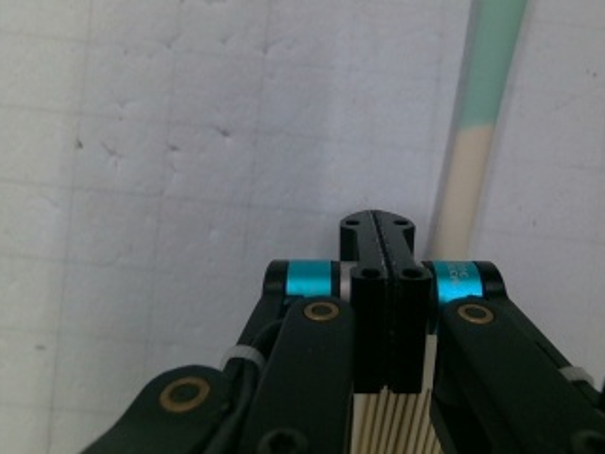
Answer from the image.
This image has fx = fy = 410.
Taking depth into account, point (587, 314) and point (492, 415) are 3 in apart.
Taking depth into account, point (328, 186) and point (568, 171) are 3 in apart.
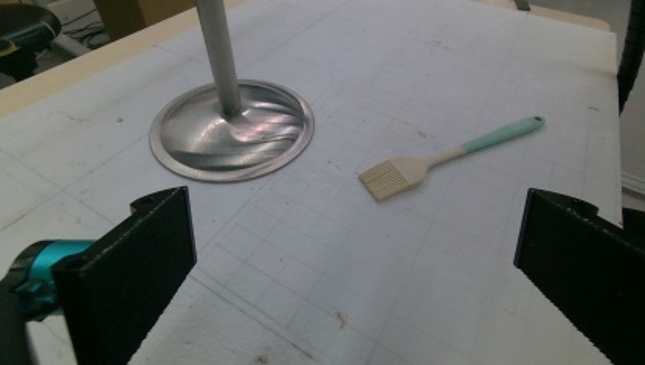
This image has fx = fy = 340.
Taking depth into account, point (608, 253) and point (93, 194) are 12 in apart.
Taking depth into account, point (8, 187) and point (309, 132) are 9 in apart.
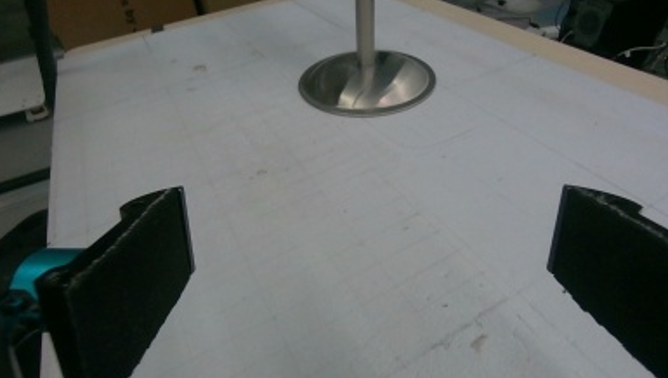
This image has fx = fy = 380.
Taking depth into account, point (420, 326) and point (478, 6) are 101 in apart.
Taking depth into account, point (137, 325) and point (512, 198) are 10 in apart.
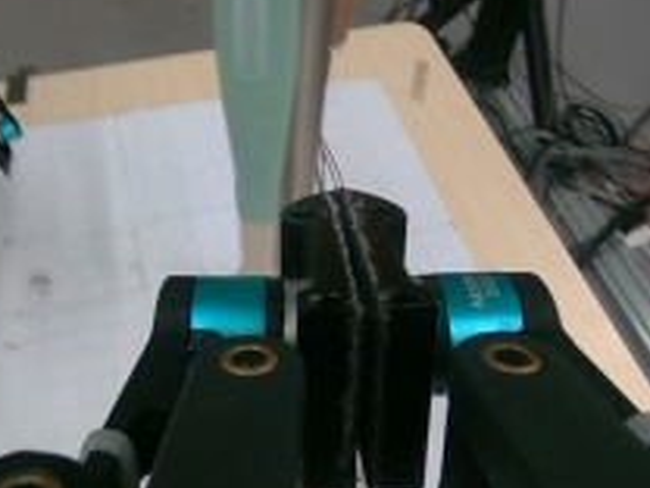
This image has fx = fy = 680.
Taking depth into account, point (326, 355) and point (479, 32) are 60 in apart.
Taking depth into account, point (70, 220) and point (582, 411) are 21 in apart.
